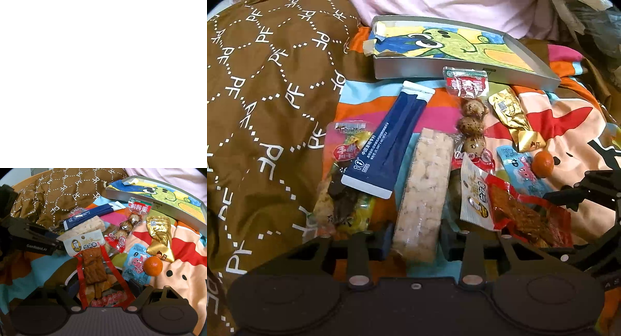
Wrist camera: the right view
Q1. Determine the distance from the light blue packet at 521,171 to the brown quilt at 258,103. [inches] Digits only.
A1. 12.3

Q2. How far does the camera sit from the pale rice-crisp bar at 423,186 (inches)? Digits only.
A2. 6.0

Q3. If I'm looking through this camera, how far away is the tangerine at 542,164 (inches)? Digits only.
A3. 8.3

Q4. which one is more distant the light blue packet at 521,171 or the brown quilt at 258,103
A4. light blue packet

